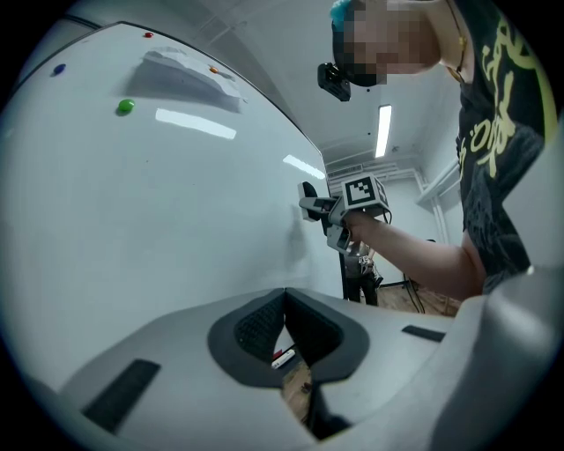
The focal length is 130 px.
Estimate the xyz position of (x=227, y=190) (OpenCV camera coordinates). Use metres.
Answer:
(-0.105, -0.065, 0.236)

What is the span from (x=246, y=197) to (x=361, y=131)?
3.58 m

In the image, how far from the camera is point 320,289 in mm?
414

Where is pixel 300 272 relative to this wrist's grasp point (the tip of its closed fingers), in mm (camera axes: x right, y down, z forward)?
(38, 78, 240)

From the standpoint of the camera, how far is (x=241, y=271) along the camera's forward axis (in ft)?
0.72

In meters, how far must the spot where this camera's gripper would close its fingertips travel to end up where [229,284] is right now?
0.14

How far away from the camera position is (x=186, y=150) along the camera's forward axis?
7.17 inches

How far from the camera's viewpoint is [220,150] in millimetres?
239

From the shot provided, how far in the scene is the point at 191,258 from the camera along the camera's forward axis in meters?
0.16

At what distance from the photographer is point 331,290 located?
48.2 centimetres

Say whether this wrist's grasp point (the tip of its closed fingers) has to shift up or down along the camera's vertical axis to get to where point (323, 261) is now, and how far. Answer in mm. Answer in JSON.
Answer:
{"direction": "down", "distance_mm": 84}

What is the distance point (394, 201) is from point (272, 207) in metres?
4.12

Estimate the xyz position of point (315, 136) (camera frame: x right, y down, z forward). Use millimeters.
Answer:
(754, -2046, 2677)

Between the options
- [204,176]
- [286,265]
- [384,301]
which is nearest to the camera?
[204,176]

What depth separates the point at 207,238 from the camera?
189 mm

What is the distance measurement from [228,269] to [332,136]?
11.492 ft

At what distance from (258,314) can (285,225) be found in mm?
282

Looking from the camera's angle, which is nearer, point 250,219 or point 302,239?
point 250,219

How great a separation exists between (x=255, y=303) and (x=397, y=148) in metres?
4.23

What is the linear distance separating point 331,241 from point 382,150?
316.3 cm

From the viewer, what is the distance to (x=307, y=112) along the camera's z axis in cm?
210.5

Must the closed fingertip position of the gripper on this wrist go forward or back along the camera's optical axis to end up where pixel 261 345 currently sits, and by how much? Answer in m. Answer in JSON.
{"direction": "back", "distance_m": 0.041}

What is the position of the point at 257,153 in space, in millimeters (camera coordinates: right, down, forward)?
(-67, -190, 326)

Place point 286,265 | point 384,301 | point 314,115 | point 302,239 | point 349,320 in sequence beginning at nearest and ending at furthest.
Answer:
point 349,320 → point 286,265 → point 302,239 → point 384,301 → point 314,115

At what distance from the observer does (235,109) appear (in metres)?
0.29

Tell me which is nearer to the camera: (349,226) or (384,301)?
(349,226)

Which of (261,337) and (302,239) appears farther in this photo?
(302,239)
